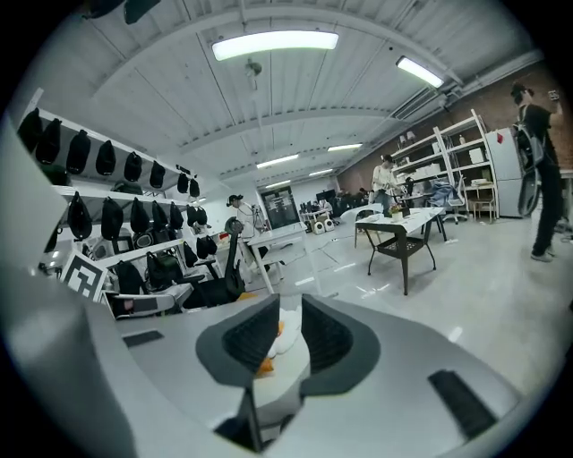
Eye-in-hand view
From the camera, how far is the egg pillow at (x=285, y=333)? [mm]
683 mm
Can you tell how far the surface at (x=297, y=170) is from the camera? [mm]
4925 mm
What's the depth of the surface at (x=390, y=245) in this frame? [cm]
131.8 cm
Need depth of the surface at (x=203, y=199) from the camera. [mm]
4655 mm
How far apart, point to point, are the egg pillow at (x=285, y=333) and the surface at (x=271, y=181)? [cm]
494.4 cm
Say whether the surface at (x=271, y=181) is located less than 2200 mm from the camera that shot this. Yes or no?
no
